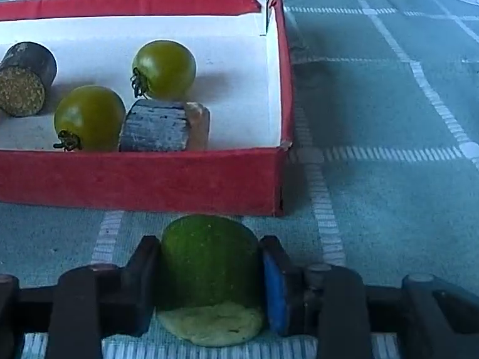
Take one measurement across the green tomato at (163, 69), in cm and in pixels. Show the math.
Actual span ~ 3.5 cm
Edges: (132, 66), (195, 73)
Apparent span = sqrt((195 - 132)**2 + (73 - 66)**2) = 63 px
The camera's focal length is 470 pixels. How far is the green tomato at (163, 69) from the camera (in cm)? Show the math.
Depth = focal length * actual span / apparent span = 470 * 3.5 / 63 = 26.1 cm
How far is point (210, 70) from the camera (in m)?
0.29
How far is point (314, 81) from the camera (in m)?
0.29
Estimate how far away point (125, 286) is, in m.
0.10
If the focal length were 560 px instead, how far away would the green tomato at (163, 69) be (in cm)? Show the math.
Depth = focal length * actual span / apparent span = 560 * 3.5 / 63 = 31.1 cm
